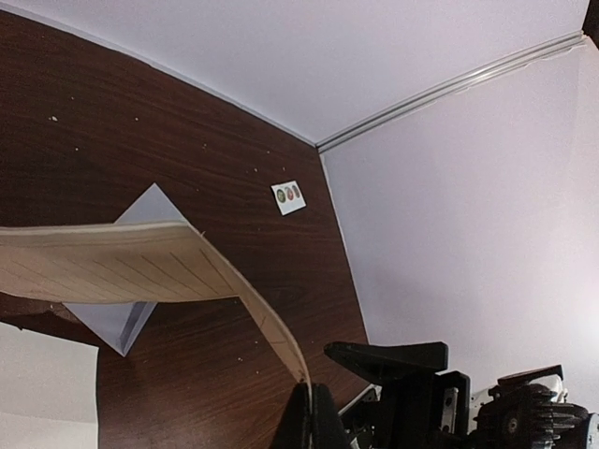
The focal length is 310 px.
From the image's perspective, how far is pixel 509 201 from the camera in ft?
2.31

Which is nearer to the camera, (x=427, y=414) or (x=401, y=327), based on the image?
(x=427, y=414)

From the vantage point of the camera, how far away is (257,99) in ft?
2.29

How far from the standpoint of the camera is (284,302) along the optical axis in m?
0.58

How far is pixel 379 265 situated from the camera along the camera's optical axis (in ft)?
2.89

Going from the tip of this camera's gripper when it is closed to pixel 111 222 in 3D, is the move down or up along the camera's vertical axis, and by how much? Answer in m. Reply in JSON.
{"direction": "up", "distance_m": 0.068}

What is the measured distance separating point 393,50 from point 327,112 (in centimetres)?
26.0

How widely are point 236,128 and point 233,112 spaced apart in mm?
44

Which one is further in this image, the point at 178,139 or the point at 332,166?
the point at 332,166

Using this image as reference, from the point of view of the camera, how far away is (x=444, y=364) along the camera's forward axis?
178mm

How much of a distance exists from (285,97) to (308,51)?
151mm

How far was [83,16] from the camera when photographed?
33.2 centimetres

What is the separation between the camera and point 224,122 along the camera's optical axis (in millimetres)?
606

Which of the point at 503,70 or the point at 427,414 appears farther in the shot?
the point at 503,70

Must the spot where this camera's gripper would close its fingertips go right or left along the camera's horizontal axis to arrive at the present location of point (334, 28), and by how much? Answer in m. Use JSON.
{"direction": "right", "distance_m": 0.053}

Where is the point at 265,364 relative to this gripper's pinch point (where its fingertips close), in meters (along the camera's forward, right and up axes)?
(0.394, -0.071, -0.161)

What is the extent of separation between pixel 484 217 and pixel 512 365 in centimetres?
39.9

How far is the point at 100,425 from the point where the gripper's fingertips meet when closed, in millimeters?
309

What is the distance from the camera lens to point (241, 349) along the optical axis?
1.506 feet

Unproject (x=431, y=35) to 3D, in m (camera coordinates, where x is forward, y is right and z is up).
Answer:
(0.594, 0.289, 0.463)

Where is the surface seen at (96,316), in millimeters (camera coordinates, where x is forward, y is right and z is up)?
(292, -236, -92)

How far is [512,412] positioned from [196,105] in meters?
0.63

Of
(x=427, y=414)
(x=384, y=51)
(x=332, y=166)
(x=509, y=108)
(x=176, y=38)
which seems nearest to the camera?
(x=427, y=414)

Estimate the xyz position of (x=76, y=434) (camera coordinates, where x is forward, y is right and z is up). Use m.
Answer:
(0.217, -0.236, -0.205)

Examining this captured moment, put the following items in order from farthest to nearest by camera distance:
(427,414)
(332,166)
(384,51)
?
(332,166) → (384,51) → (427,414)

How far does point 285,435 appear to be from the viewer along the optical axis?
6.4 centimetres

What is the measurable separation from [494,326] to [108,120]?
928 millimetres
